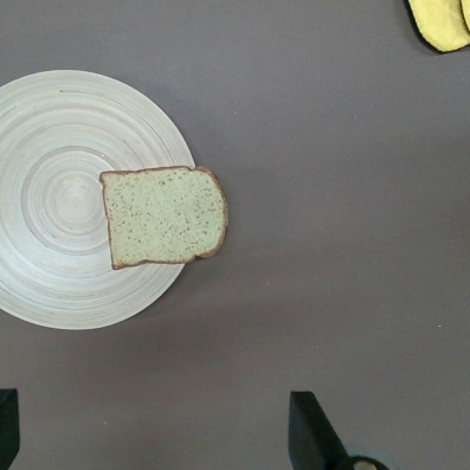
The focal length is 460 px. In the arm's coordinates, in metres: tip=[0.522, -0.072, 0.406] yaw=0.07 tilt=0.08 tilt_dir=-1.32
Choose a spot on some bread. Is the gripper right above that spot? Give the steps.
Bread: pixel (163, 214)
Where the gripper would land: (171, 228)
Offset right in the picture: about -0.008 m
Offset up in the picture: about 0.015 m
Picture right, in the arm's axes = (cos(yaw), sin(yaw)) = (cos(0.07), sin(0.07)) = (0.998, 0.070)
Picture up, in the arm's axes = (-sin(yaw), cos(yaw)) = (-0.070, 0.998)
Move = offset right * picture right + offset up * picture up = -0.008 * (0.998, 0.070) + 0.015 * (-0.070, 0.998) = (-0.009, 0.014) m
New position = tip + move = (0.522, -0.072) + (-0.009, 0.014) = (0.513, -0.058) m
Length of the move = sqrt((-0.009)^2 + 0.014^2) = 0.017 m
Lined up (within 0.02 m)? 0.017 < 0.02, so yes
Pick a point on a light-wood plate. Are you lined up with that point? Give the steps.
Light-wood plate: pixel (27, 210)
Where the gripper would land: (171, 228)
Offset right in the picture: about -0.174 m
Offset up in the picture: about 0.019 m
Picture right, in the arm's axes = (cos(yaw), sin(yaw)) = (cos(0.07), sin(0.07)) = (0.998, 0.070)
Picture up, in the arm's axes = (-sin(yaw), cos(yaw)) = (-0.070, 0.998)
Move = offset right * picture right + offset up * picture up = -0.174 * (0.998, 0.070) + 0.019 * (-0.070, 0.998) = (-0.175, 0.007) m
New position = tip + move = (0.522, -0.072) + (-0.175, 0.007) = (0.347, -0.065) m
Length of the move = sqrt((-0.175)^2 + 0.007^2) = 0.175 m
Lined up (within 0.02 m)? 0.175 >= 0.02, so no
